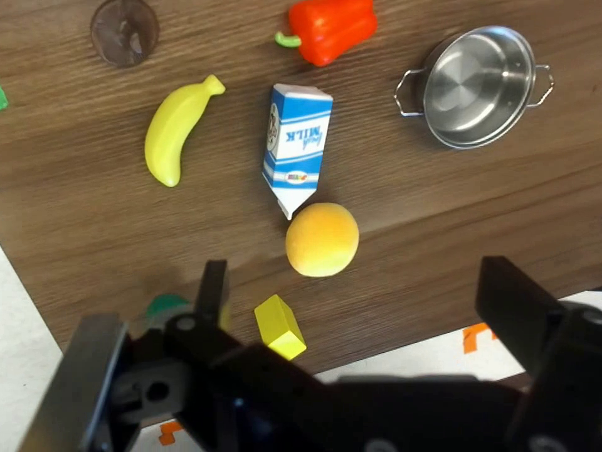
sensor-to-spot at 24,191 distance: 38.0 centimetres
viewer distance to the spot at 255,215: 43.2 centimetres
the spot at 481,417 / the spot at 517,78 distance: 40.0 centimetres
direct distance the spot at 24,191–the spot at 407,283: 39.1 centimetres
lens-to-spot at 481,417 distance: 8.8 centimetres
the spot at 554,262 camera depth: 55.7 centimetres
